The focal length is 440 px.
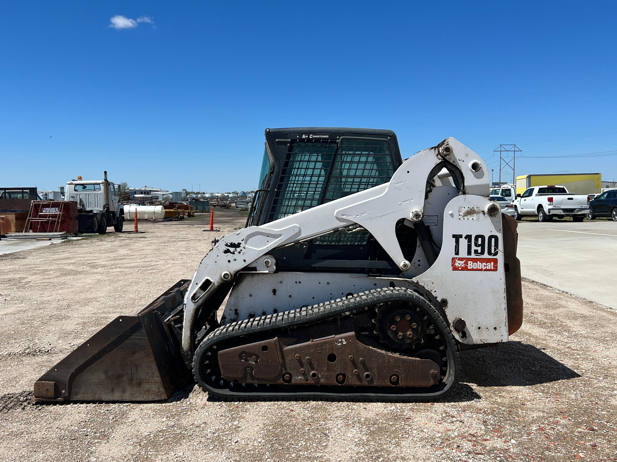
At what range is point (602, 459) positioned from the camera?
282 centimetres

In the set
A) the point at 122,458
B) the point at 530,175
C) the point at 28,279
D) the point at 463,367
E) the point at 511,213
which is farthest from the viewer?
the point at 530,175

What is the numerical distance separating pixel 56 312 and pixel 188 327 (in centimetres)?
390

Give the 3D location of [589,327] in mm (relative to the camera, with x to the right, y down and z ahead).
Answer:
(3719, 1280, 5766)

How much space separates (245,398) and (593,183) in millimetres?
47123

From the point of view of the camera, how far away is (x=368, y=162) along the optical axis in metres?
4.13

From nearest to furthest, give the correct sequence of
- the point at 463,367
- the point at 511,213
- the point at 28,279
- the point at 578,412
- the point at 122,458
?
the point at 122,458
the point at 578,412
the point at 463,367
the point at 28,279
the point at 511,213

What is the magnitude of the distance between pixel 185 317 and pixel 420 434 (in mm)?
2144

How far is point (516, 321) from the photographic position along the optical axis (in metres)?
3.99

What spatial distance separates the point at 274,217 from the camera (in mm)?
4168

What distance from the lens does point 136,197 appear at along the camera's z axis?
157 feet

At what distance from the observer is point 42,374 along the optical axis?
4.22 metres

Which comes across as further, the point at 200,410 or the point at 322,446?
the point at 200,410

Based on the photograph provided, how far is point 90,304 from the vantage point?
23.4ft

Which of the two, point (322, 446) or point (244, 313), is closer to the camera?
point (322, 446)

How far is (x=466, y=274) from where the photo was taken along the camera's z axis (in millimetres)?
3781

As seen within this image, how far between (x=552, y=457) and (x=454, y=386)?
872mm

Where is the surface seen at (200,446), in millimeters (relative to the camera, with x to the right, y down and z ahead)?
(-756, 1510, 3045)

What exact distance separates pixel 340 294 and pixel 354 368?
66cm

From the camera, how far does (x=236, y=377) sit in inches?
144

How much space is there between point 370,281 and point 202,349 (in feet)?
5.11

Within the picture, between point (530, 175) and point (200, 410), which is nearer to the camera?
point (200, 410)

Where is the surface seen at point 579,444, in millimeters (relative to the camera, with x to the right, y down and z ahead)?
(1861, 1469, 2990)
